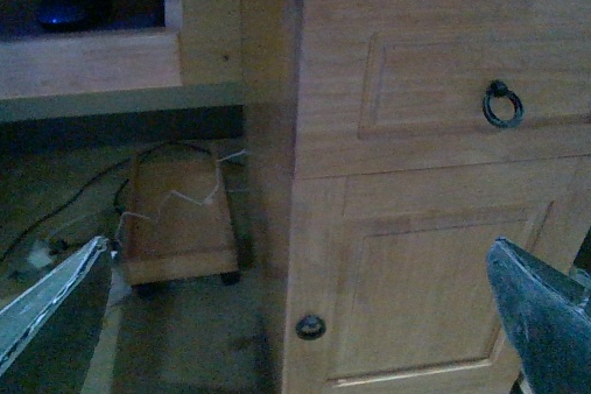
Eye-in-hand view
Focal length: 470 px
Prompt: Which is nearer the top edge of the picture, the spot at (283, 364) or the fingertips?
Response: The fingertips are nearer the top of the picture than the spot at (283, 364).

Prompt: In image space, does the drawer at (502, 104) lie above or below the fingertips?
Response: In the image, the drawer at (502, 104) is above the fingertips.

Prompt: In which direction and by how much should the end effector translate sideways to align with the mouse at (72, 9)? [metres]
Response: Just about 0.160 m left.

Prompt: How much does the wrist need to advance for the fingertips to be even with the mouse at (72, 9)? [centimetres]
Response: Roughly 30.7 cm.

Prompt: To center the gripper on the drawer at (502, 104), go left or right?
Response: Right, I think.

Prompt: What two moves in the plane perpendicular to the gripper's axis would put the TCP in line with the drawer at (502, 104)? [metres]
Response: Shift 0.241 m right and 0.124 m down.

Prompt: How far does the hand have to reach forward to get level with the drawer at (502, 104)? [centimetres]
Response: 35.9 cm more.

